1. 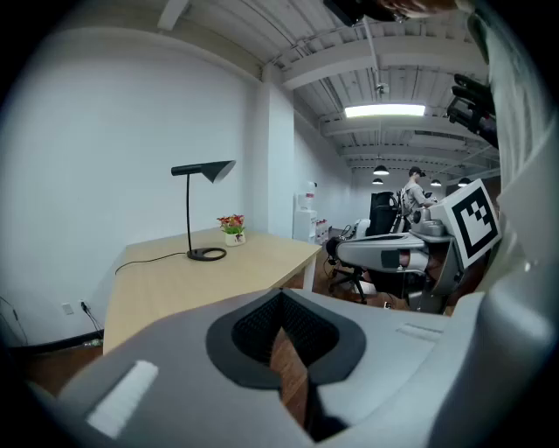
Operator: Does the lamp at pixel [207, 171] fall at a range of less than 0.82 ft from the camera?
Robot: no
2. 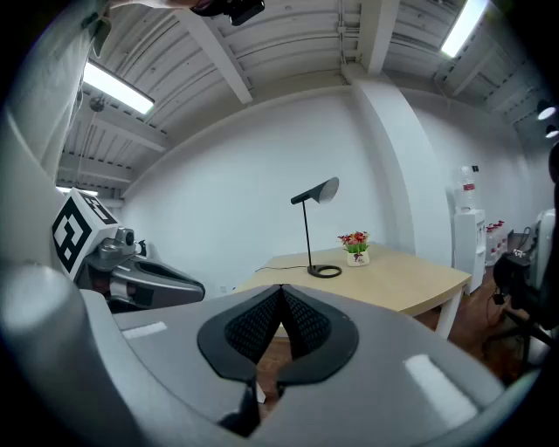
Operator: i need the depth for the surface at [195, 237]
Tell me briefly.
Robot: 5.3 ft, roughly.
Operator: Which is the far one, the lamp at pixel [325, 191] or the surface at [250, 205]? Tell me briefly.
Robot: The surface at [250, 205], by depth.
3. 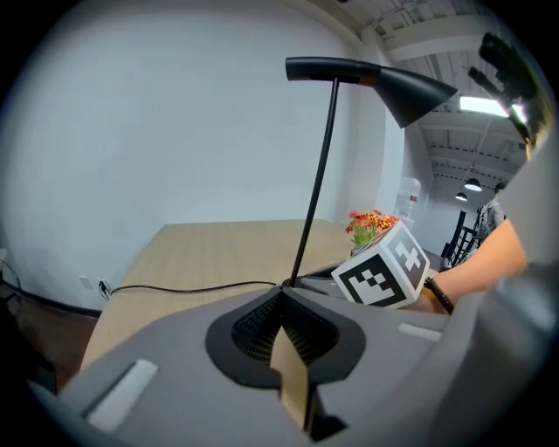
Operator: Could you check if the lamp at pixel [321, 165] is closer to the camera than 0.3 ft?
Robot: no
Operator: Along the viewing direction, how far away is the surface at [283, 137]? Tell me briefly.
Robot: Approximately 2.1 ft.
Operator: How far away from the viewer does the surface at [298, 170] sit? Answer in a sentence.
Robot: I'd estimate 2.5 ft.
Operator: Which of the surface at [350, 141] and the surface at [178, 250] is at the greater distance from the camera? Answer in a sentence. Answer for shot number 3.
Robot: I'd go with the surface at [350, 141].
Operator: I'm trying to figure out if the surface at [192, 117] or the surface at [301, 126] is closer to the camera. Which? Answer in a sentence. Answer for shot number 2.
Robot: It's the surface at [301, 126].
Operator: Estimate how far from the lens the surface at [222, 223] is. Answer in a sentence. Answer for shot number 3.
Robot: I'd say 2.0 ft.
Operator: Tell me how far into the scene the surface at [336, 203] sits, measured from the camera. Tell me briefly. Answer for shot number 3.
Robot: 3.3 ft or so.
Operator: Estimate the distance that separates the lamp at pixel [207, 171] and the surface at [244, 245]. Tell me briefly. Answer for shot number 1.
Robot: Looks like 1.5 ft.
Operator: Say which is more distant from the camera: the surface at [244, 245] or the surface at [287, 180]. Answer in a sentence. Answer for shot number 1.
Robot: The surface at [287, 180] is further.
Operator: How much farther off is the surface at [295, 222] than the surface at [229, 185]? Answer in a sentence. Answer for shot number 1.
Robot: The surface at [295, 222] sits 2.4 ft further back.
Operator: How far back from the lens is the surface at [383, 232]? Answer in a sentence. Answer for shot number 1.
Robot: It's 3.5 ft away.
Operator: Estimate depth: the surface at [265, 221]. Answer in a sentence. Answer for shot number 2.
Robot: Its depth is about 4.5 ft.
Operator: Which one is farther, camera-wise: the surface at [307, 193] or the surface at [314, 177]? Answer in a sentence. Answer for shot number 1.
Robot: The surface at [314, 177] is the more distant one.
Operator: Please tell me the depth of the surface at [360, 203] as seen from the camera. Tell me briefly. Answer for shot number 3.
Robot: Looks like 3.2 ft.
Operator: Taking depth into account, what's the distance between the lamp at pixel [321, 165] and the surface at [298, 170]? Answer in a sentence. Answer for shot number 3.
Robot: That's roughly 2.0 ft.
